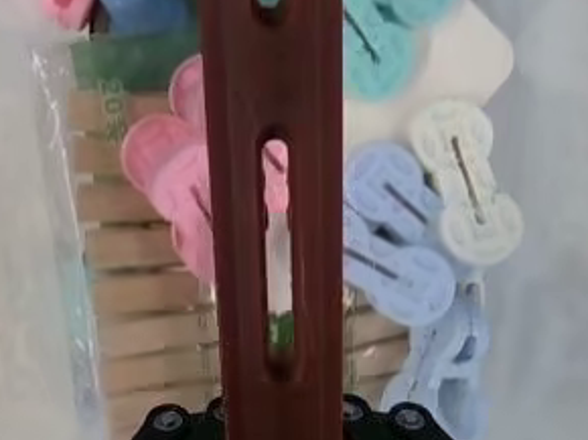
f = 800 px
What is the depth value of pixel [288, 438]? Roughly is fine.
131 mm
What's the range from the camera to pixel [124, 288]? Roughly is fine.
257 mm
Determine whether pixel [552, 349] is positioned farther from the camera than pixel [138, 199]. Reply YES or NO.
YES
